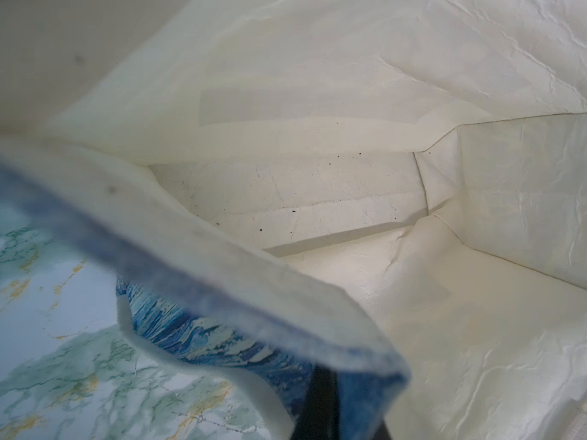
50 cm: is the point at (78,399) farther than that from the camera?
no
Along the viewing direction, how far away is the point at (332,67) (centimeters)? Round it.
about 18 cm
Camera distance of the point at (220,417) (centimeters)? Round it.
about 27 cm
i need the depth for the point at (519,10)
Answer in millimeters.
about 118 mm
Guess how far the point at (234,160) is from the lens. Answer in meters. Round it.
about 0.30 m
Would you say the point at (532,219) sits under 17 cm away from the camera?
no
